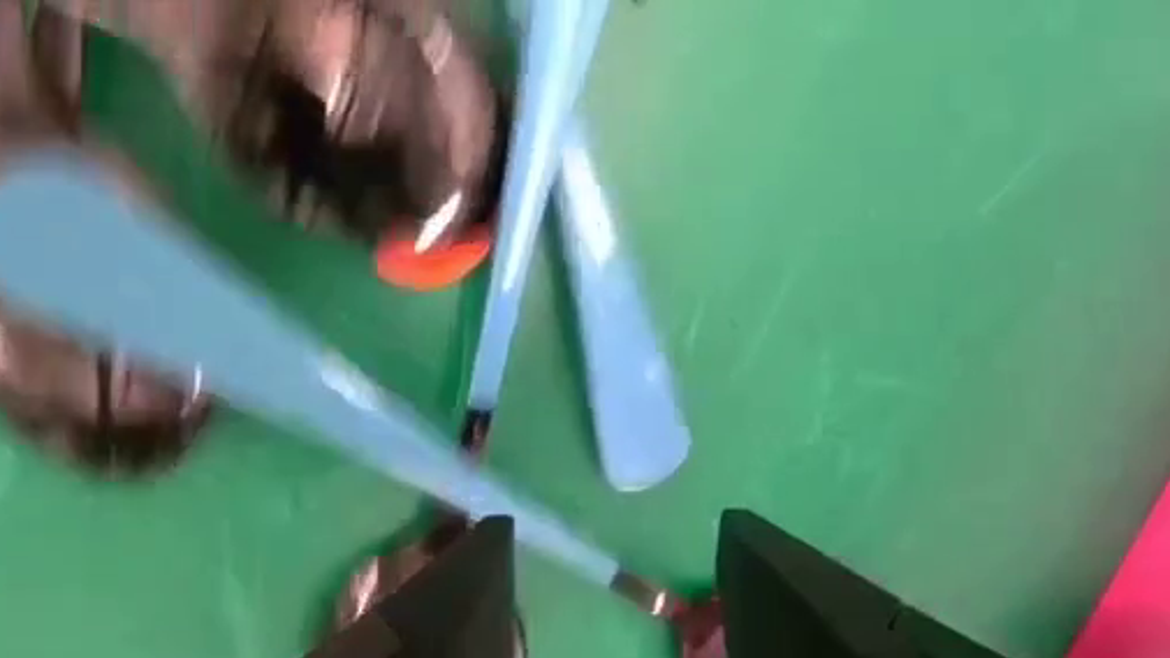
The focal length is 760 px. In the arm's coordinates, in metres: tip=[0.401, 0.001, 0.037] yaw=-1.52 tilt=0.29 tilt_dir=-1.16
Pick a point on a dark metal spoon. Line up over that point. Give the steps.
Dark metal spoon: pixel (105, 413)
Going straight down, the gripper lands at: (533, 465)
Gap right in the image ≈ -0.070 m
Gap up in the image ≈ 0.018 m
Image right, in the arm's axes = (cos(yaw), sin(yaw)) = (cos(-1.52), sin(-1.52)) = (0.051, -0.999)
Image up, in the arm's axes = (-sin(yaw), cos(yaw)) = (0.999, 0.051)
Move = gap right × image right + gap up × image up = -0.070 × (0.051, -0.999) + 0.018 × (0.999, 0.051) = (0.014, 0.071) m
Goal = tip + move = (0.401, 0.001) + (0.014, 0.071) = (0.415, 0.072) m
Length of the move = √(0.014² + 0.071²) = 0.072 m
Lined up before the move (within 0.02 m)? 0.072 ≥ 0.02, so no
